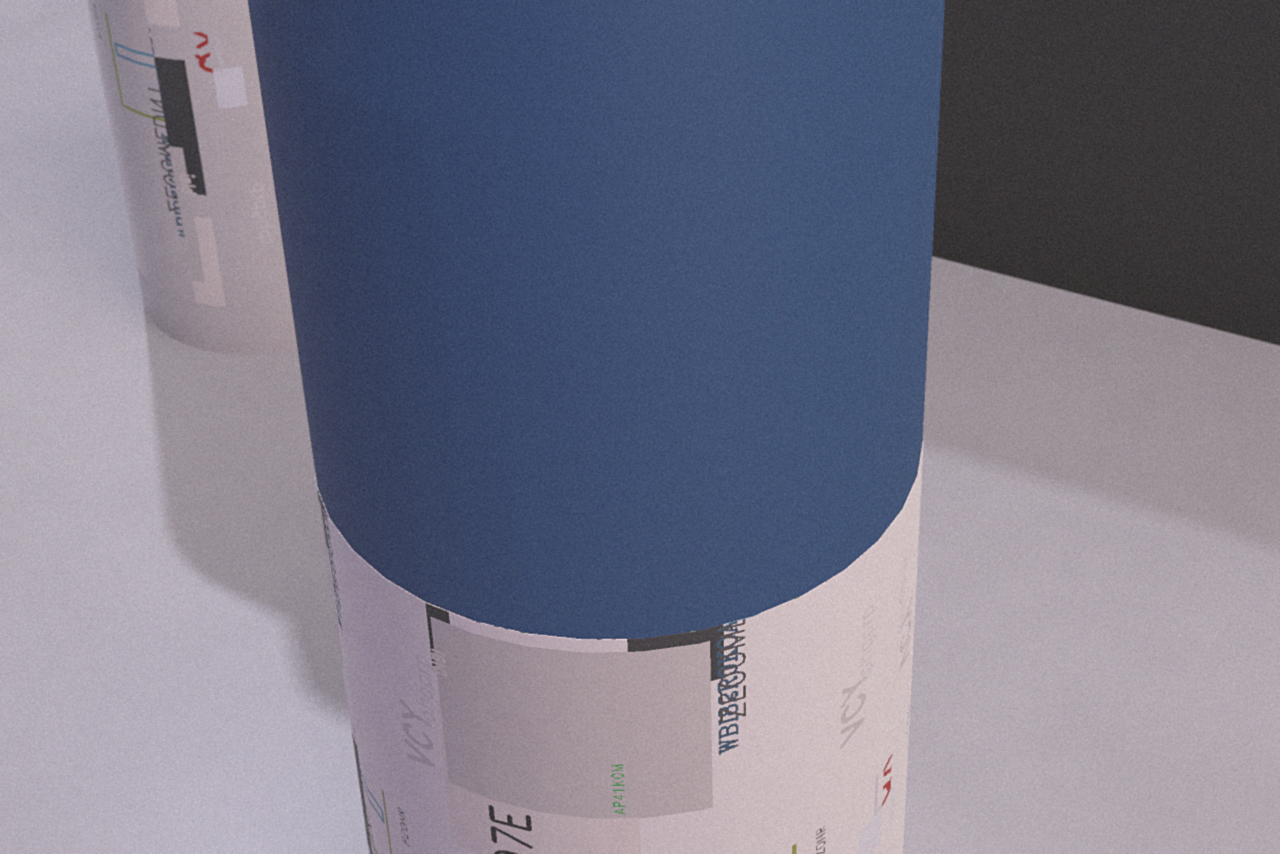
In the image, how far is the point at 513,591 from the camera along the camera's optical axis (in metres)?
0.331

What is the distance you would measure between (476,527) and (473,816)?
0.186 feet

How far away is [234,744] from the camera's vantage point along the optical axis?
537 mm

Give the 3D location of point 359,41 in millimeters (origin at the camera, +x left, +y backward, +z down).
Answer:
(32, -292, -44)

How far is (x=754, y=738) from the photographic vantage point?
35.0cm

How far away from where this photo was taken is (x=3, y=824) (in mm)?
521

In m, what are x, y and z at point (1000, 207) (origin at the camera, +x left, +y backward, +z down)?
(-0.093, -0.651, -0.056)

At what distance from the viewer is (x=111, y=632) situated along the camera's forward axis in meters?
0.565

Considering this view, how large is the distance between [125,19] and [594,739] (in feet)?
0.998

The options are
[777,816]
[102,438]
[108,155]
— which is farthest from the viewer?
[108,155]

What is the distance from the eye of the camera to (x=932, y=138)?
32.2 centimetres

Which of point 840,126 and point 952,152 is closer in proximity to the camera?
point 840,126

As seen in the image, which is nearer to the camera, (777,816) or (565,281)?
(565,281)

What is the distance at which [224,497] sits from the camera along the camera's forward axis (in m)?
0.601

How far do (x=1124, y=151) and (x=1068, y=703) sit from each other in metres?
0.155

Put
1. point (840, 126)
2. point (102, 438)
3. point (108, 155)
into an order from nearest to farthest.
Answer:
point (840, 126)
point (102, 438)
point (108, 155)

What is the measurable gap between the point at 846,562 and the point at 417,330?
0.232 feet

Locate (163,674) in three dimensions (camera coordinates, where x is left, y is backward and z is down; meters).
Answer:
(0.104, -0.554, 0.054)

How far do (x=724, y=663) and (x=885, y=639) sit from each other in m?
0.033

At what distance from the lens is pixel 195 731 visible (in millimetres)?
540

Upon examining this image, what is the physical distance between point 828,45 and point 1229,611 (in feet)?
0.988

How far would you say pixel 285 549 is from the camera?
1.922 ft

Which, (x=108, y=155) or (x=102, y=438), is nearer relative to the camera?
(x=102, y=438)
